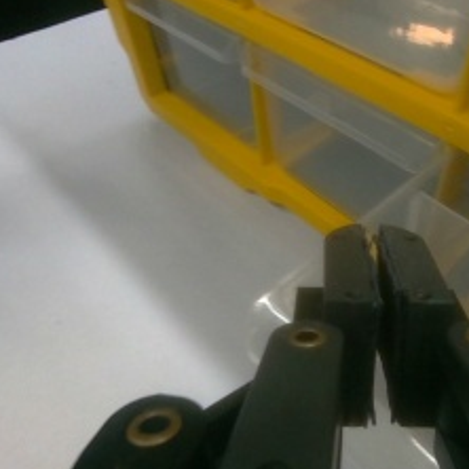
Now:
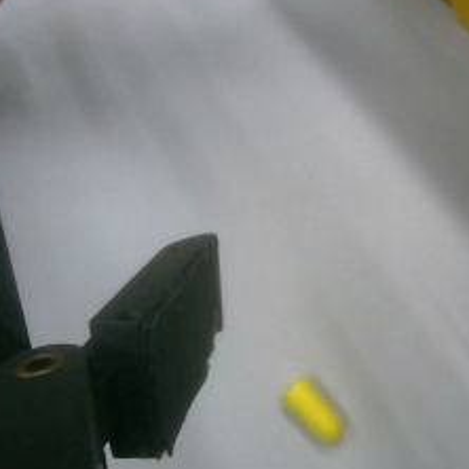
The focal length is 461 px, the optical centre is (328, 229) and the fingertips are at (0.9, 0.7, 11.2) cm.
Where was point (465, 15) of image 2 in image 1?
[209, 158]
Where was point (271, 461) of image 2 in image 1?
out of view
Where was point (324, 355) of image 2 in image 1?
out of view
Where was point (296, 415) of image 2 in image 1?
out of view
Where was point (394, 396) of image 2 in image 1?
out of view
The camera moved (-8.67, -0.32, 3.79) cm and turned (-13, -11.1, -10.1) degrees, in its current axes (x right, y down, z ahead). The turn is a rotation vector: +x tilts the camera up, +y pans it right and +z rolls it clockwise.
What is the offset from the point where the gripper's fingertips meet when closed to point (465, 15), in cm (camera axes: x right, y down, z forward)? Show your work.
Match in image 1: (209, 158)
Lens distortion: small
With the camera's turn undone = (209, 158) rotated by (13, 11.1, 10.1) degrees = (320, 36)
Shift in x = 320 − 465 = -145 px
Pixels from centre = 320 − 328 = -8 px
Depth = (focal length × move right − pixels from centre × move ahead) / shift = (461 × (-8.67) − (-8) × 3.79) / (-145) = (-3996.87 − (-30.32)) / (-145) = -3966.55 / (-145) = 27.4 cm
Right of the camera = (x − centre x) × depth / focal length = (465 − 328) × 27.4 / 461 = 8.1 cm
Down from the camera = (y − centre y) × depth / focal length = (15 − 229) × 27.4 / 461 = -12.7 cm
From the fingertips = (right, down, depth) − fingertips = (8.1, -12.7, 27.4) − (0.9, 0.7, 11.2) = (7.2, -13.4, 16.2) cm
Would closing now pinch that exact spot? no
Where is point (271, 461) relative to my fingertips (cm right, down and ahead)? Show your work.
Match in image 1: out of view, so can't triangulate
Estimated depth ≈ 16.8 cm
Right of the camera = (x − centre x) × depth / focal length = (271 − 328) × 16.8 / 461 = -2.1 cm
Down from the camera = (y − centre y) × depth / focal length = (461 − 229) × 16.8 / 461 = 8.5 cm
From the fingertips = (right, down, depth) − fingertips = (-2.1, 8.5, 16.8) − (0.9, 0.7, 11.2) = (-3.0, 7.8, 5.6) cm
Would closing now pinch that exact spot? no
